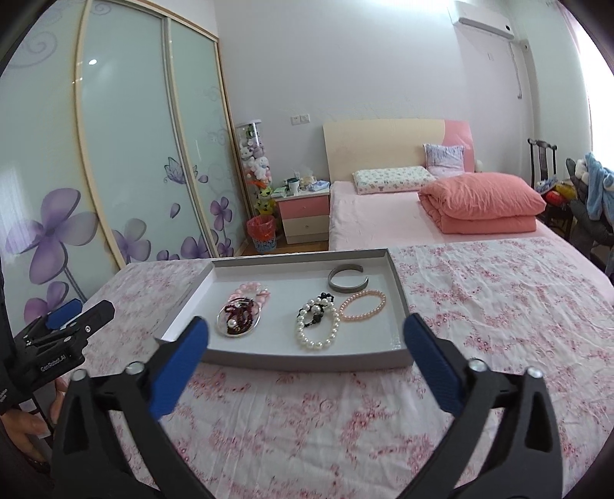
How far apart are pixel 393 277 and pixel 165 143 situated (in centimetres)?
152.8

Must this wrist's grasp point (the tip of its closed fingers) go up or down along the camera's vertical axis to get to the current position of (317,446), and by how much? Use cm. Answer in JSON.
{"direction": "down", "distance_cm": 13.7}

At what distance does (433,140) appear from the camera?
71.21 inches

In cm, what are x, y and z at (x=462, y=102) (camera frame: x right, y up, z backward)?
(154.2, 144.8, -162.0)

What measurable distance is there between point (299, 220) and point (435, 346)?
201.6cm

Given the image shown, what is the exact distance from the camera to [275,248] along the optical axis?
7.105ft

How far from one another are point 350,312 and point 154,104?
62.55 inches

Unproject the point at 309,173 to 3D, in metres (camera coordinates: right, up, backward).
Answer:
(0.026, 0.684, -2.075)

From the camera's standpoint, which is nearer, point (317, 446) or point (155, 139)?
point (317, 446)

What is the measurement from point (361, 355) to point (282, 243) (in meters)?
2.049

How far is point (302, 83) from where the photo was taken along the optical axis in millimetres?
1798

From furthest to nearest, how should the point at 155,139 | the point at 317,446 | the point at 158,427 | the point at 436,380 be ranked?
the point at 155,139 → the point at 317,446 → the point at 436,380 → the point at 158,427

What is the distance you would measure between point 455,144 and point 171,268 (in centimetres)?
239.0

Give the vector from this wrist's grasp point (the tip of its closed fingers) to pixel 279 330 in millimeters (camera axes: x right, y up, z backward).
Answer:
(-36, -70, -167)

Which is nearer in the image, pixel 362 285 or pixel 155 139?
pixel 362 285

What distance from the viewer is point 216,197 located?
181.0 centimetres

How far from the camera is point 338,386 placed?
0.211 metres

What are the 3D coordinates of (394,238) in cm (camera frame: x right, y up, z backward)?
(42.9, 5.4, -110.2)

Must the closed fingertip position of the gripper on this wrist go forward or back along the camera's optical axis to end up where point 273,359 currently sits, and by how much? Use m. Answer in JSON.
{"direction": "forward", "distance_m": 0.094}

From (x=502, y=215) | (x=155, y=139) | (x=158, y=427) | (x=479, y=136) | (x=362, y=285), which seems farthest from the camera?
(x=479, y=136)

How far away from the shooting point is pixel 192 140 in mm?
1462

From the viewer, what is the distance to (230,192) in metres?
2.061

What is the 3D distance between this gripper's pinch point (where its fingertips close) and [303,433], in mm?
138

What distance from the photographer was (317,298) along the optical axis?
0.318m

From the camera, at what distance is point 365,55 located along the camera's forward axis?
1582mm

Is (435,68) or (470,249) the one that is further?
(435,68)

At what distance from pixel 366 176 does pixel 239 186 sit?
124.0cm
